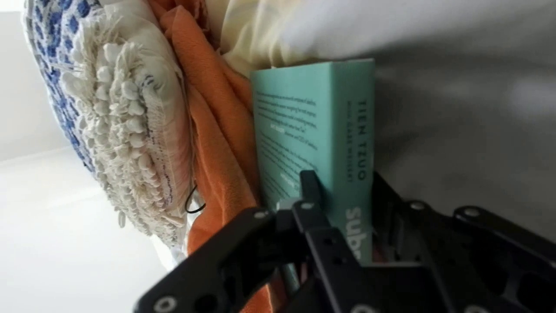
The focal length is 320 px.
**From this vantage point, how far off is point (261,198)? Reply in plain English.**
Roughly 11.5 inches.

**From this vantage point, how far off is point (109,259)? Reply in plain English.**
Roughly 59.4 inches.

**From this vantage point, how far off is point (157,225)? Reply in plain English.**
Roughly 20.6 inches.

